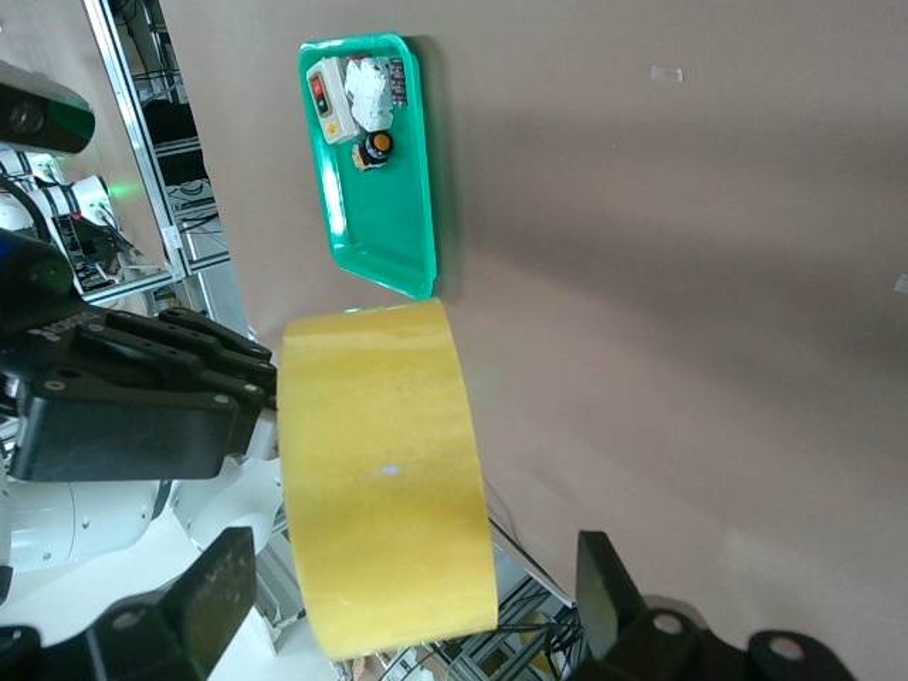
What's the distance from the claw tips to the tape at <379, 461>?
I'd put it at 36 mm.

